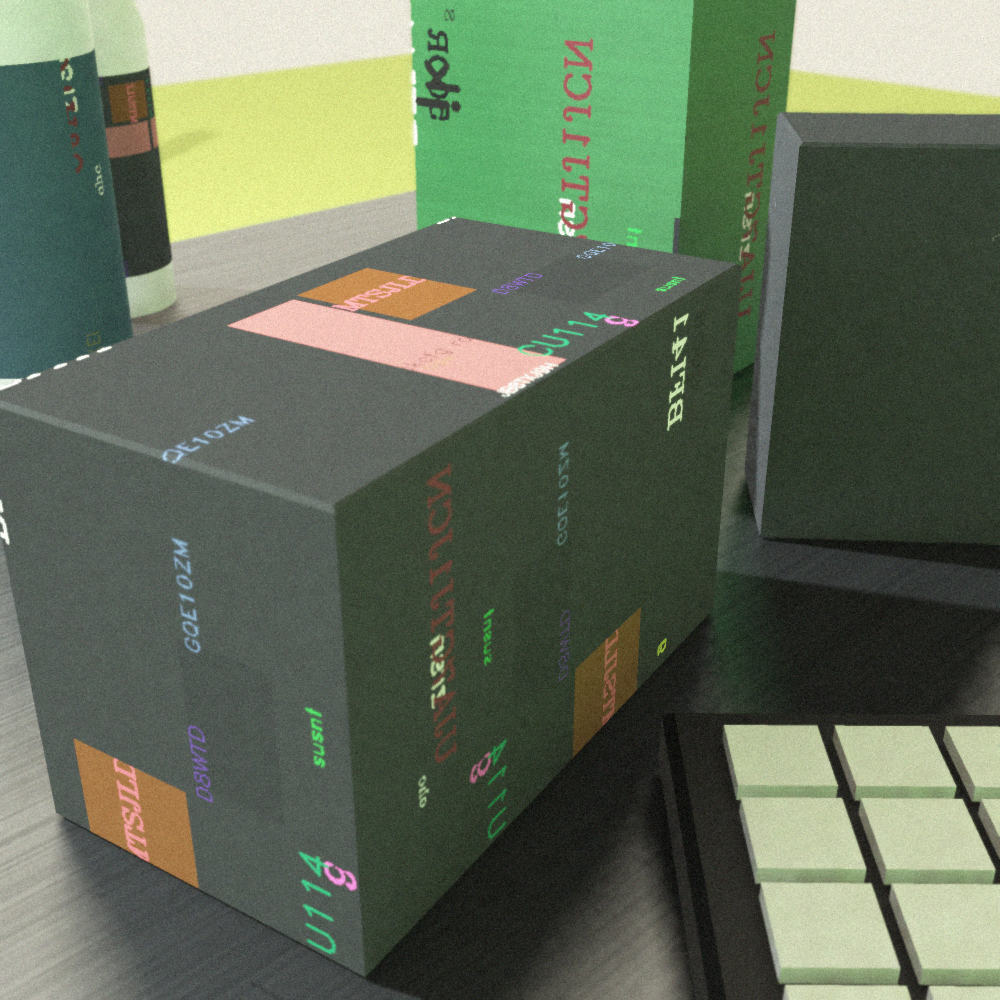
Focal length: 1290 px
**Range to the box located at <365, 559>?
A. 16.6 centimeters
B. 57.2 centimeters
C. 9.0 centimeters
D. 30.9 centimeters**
A

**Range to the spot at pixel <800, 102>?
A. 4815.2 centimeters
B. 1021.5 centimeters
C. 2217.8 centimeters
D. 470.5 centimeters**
D

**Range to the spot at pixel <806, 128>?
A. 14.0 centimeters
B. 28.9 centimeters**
B

